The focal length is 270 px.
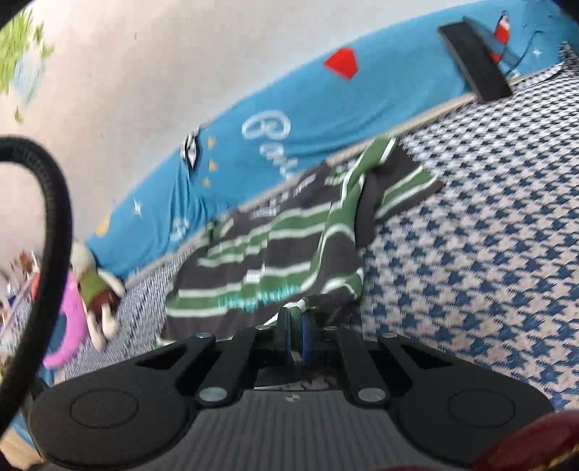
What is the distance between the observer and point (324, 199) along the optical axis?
365 mm

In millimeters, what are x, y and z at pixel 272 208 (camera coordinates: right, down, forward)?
(-31, -69, 434)

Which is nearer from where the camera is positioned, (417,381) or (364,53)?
(417,381)

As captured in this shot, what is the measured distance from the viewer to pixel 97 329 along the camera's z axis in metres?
0.533

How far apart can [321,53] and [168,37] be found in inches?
12.95

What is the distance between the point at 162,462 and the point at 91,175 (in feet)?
2.791

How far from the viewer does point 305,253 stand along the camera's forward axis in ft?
1.055

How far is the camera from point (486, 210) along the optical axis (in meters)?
0.217

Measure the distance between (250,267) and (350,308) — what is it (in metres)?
0.165

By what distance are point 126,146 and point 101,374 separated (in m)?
0.699

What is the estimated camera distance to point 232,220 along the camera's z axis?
0.453 meters

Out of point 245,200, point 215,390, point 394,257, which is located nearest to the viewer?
point 215,390

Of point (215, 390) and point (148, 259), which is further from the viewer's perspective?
point (148, 259)

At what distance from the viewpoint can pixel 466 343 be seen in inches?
6.42

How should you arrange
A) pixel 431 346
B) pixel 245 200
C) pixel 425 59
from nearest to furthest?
1. pixel 431 346
2. pixel 425 59
3. pixel 245 200

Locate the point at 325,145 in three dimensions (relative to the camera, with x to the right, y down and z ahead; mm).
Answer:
(57, -180, 438)

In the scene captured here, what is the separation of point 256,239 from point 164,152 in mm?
392

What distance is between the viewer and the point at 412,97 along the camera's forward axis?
0.368m

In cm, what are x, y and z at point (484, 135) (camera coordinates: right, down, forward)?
(25.9, -15.6, 27.1)

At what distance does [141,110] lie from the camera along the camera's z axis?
0.503 meters

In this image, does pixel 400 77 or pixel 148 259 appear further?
pixel 148 259

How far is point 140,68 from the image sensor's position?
0.432m

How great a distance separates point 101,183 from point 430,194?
2.650ft
